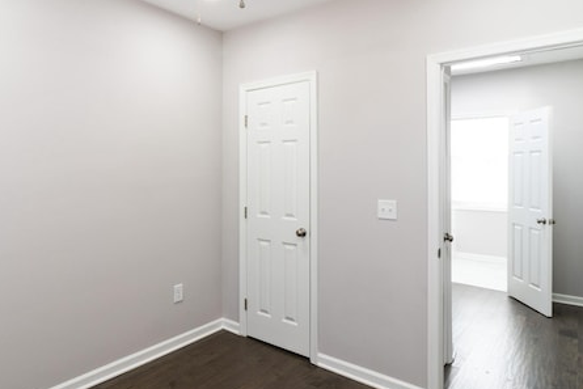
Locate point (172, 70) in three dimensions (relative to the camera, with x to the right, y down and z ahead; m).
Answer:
(-0.98, -1.02, 3.05)

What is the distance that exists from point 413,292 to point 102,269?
2.13m

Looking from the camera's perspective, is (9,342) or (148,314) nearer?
(9,342)

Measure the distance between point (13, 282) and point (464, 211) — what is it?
21.8 feet

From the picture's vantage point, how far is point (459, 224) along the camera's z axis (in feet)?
23.0

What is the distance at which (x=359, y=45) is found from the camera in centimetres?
282

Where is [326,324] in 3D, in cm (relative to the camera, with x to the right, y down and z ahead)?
(26, 100, 301)

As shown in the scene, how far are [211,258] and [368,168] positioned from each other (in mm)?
1648

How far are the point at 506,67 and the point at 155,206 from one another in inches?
181

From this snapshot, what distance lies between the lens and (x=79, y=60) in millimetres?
2383

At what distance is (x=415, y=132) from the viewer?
2.62 meters

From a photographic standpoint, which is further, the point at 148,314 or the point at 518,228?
the point at 518,228

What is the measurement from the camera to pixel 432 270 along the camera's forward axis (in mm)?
2577

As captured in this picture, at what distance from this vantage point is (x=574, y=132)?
480 cm

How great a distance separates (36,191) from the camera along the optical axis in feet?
7.12

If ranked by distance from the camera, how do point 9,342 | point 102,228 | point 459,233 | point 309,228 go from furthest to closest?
point 459,233 > point 309,228 > point 102,228 > point 9,342

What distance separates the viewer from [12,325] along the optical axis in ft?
6.80

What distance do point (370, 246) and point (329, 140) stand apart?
84 cm

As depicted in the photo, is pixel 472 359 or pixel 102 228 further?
pixel 472 359

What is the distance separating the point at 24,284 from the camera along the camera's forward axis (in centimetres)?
213

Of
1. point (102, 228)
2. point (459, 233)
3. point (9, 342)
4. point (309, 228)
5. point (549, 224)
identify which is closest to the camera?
point (9, 342)

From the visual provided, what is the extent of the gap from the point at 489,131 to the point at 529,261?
2870 mm

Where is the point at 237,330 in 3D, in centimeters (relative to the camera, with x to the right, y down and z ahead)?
(-51, 126, 351)
